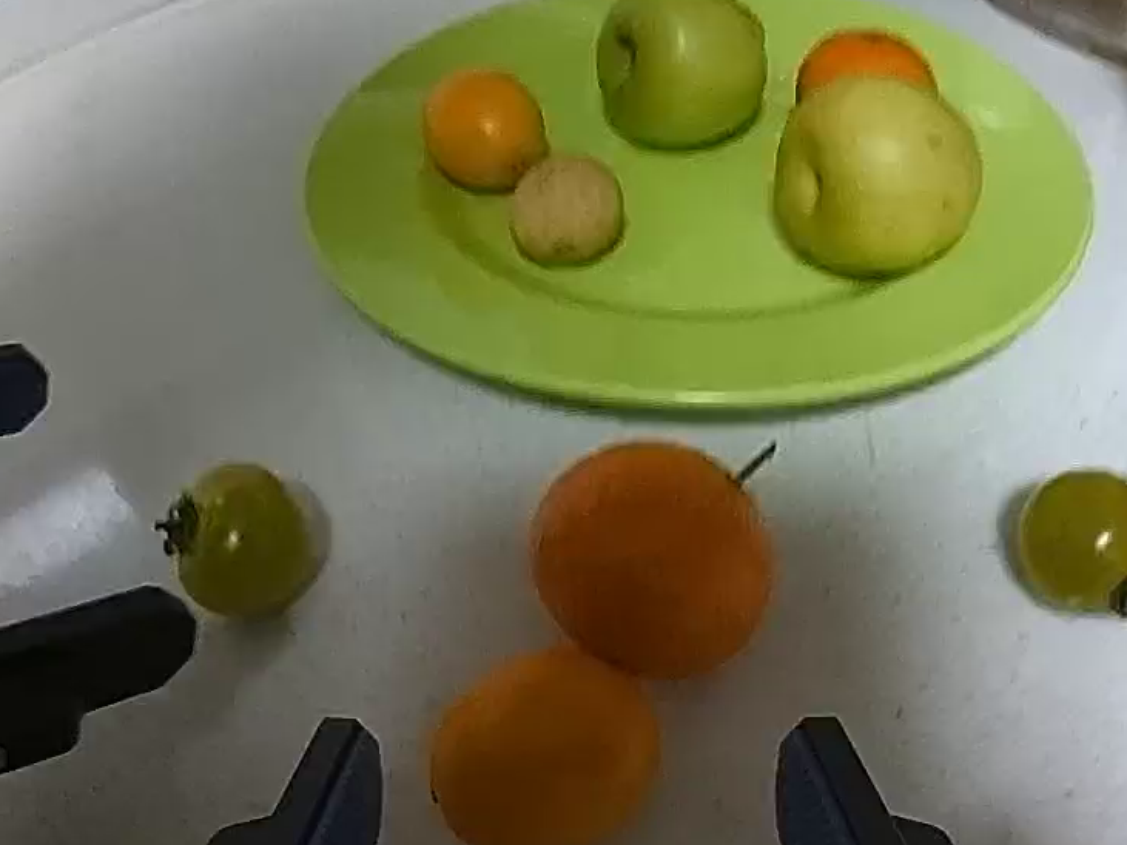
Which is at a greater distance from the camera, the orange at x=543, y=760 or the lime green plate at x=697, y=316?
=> The lime green plate.
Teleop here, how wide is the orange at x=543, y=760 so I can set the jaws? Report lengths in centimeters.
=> 4 cm.
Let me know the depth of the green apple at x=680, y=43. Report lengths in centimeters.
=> 24 cm.
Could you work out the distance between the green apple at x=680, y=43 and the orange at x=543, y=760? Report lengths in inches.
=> 8 in.
